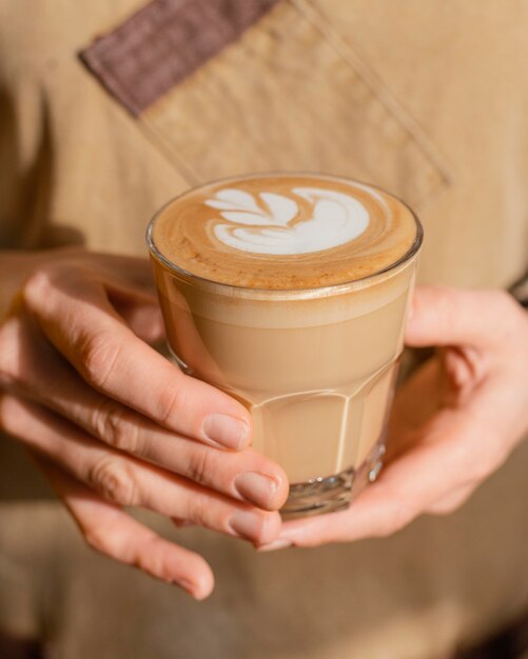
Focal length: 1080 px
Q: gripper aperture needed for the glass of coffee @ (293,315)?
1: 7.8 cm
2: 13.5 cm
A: 1: 7.8 cm
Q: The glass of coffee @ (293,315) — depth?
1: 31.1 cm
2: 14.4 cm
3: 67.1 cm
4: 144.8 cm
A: 1: 31.1 cm
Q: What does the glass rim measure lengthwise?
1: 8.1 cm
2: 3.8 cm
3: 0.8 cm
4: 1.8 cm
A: 1: 8.1 cm
